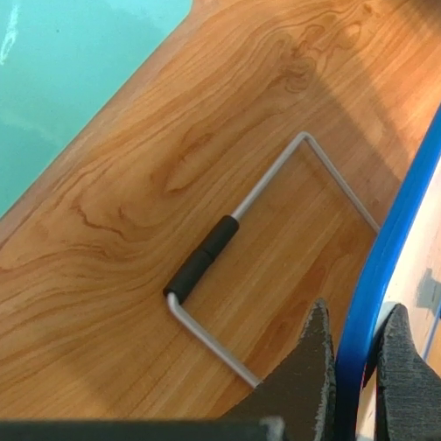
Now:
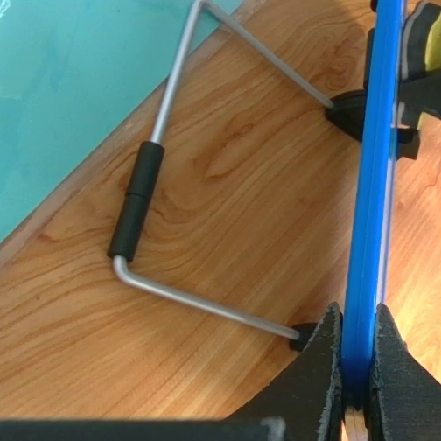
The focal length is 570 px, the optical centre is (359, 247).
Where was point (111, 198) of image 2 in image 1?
[64, 221]
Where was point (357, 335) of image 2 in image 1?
on the gripper
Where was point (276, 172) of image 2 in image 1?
[240, 181]
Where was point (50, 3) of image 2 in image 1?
out of view
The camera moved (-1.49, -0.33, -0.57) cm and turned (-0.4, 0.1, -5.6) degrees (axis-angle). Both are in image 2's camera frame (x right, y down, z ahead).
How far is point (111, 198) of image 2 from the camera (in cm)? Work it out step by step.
In image 1: (64, 221)
Lens distortion: small
Without the rotation = (64, 221) rotated by (0.4, -0.1, 5.6) degrees = (67, 188)
Shift in x = 67 - 111 = -44 px
Pixels from centre = 67 - 359 = -292 px
Depth = (focal length × move right - pixels from centre × move ahead) / shift = (570 × (-1.49) - (-292) × (-0.57)) / (-44) = (-849.3 - 166.44) / (-44) = -1015.74 / (-44) = 23.1 cm
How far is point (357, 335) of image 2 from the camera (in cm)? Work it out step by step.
In image 1: it moves with the camera, so can't triangulate
Depth by eye ≈ 11.5 cm
